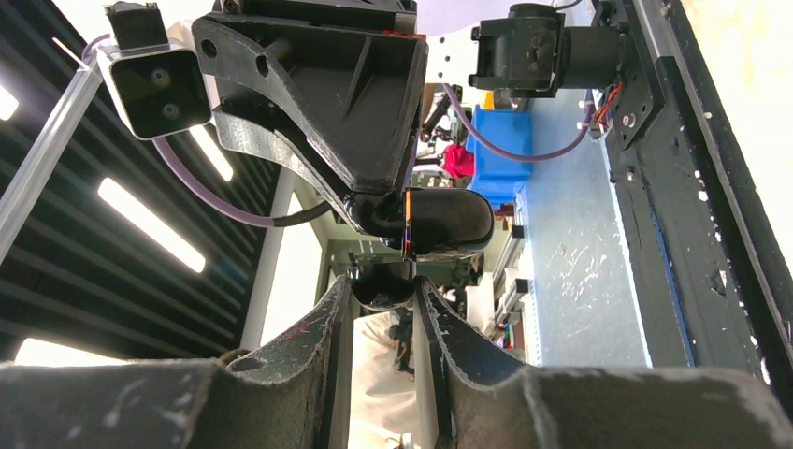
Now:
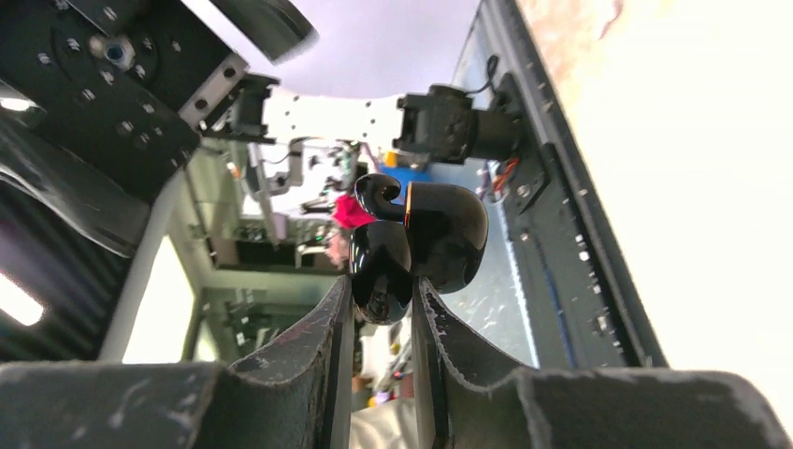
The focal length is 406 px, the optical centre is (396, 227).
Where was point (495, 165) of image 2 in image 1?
[599, 93]
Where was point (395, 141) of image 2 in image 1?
[471, 78]
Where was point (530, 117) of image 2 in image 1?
[639, 27]
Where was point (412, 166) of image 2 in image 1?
[513, 106]
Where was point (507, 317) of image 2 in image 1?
[609, 269]
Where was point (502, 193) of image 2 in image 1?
[606, 126]
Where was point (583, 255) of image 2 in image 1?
[703, 195]
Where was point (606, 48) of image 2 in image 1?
out of view
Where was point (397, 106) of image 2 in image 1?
[472, 36]
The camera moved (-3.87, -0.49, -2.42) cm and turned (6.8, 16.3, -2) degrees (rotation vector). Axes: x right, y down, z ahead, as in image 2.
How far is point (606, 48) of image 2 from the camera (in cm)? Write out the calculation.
Same point in image 1: out of view, so can't triangulate
Estimated depth ≈ 36.6 cm
